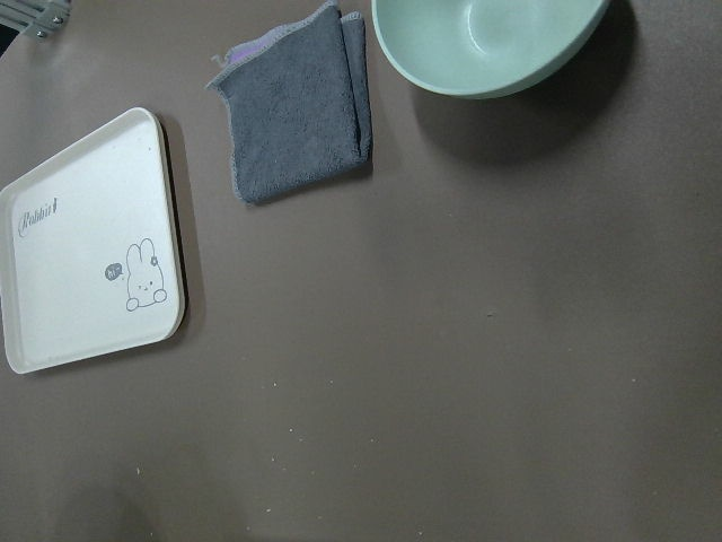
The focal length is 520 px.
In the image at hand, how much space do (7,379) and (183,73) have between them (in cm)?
43.7

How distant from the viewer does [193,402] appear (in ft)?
1.498

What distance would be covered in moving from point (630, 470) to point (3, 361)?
2.233ft

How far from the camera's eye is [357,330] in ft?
1.215

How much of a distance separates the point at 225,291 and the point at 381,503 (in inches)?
8.20

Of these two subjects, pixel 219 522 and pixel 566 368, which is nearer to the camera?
pixel 566 368

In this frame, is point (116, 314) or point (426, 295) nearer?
point (426, 295)

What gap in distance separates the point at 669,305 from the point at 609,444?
0.081 m

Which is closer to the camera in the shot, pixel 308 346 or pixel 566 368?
pixel 566 368

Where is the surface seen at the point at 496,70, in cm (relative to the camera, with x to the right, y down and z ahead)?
(8.1, -11.9, 31.3)

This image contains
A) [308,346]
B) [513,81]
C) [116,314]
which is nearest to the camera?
[513,81]

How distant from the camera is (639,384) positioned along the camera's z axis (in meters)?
0.277

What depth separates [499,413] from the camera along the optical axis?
0.315 metres

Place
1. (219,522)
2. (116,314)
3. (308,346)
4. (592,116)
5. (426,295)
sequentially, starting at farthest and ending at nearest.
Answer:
(116,314)
(219,522)
(308,346)
(426,295)
(592,116)

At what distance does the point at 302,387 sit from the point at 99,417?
26.5 cm

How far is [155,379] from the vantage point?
48.4cm

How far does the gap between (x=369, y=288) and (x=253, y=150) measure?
15.1 cm

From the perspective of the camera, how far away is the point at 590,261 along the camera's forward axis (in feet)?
0.955

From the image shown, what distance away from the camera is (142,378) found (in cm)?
49.4

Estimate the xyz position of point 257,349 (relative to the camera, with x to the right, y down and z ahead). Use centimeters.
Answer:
(-8.4, 6.4, 41.9)

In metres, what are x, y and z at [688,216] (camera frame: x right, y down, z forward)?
(0.167, -0.027, 0.267)

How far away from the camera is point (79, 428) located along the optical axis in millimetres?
546

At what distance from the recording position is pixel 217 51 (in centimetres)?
45.3
